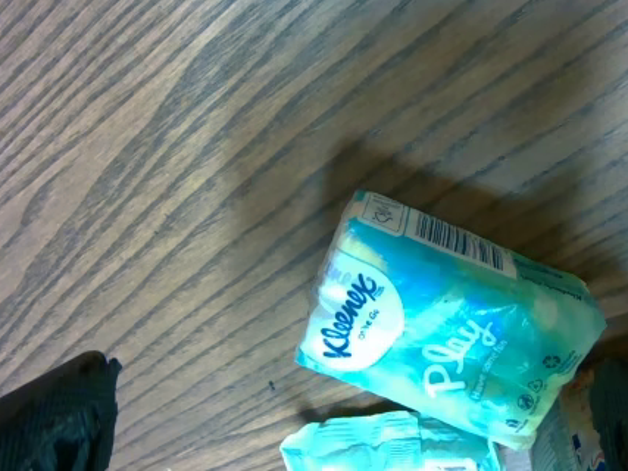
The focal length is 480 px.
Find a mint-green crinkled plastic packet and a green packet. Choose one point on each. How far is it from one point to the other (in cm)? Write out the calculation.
Mint-green crinkled plastic packet: pixel (452, 326), depth ≈ 11.9 cm
Green packet: pixel (393, 440), depth ≈ 18.2 cm
Gap in the image plane ≈ 6.1 cm
Depth gap = 18.2 - 11.9 = 6.3 cm
Distance = √(gap in the image plane² + depth gap²) = √(6.1² + 6.3²) = 8.8 cm
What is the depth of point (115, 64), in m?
0.144
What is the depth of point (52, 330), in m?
0.191
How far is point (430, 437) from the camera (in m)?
0.178
